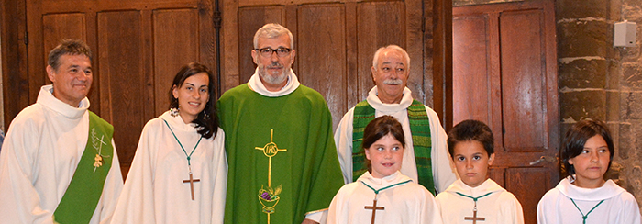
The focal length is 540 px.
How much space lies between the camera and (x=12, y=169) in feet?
9.48

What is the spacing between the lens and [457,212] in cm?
276

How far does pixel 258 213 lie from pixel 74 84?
4.30ft

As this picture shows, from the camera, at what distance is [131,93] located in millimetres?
4855

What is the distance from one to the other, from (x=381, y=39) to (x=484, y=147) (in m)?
1.97

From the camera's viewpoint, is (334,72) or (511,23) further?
(511,23)

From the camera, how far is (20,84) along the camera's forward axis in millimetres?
4938

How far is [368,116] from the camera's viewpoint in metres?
3.69

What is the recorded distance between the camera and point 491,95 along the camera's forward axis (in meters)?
5.54

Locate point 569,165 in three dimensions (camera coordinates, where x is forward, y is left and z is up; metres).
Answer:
(3.01, -1.39, -0.30)

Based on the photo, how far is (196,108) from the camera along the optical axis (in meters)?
3.08

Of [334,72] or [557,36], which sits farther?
[557,36]

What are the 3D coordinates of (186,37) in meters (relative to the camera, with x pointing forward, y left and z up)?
(4.80, 1.20, 0.67)

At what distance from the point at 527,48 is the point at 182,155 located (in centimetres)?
384

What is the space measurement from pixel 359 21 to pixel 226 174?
6.49 feet

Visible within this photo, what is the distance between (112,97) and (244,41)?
1326 millimetres

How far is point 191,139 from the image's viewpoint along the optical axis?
312 cm

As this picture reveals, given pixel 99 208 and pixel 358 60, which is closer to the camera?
pixel 99 208

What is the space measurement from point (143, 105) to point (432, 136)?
2649mm

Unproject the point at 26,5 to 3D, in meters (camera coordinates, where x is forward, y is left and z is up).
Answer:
(4.95, 2.72, 0.99)

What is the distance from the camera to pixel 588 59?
527 centimetres

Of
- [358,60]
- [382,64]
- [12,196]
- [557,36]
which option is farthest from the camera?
[557,36]

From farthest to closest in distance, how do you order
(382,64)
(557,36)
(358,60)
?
(557,36) > (358,60) > (382,64)
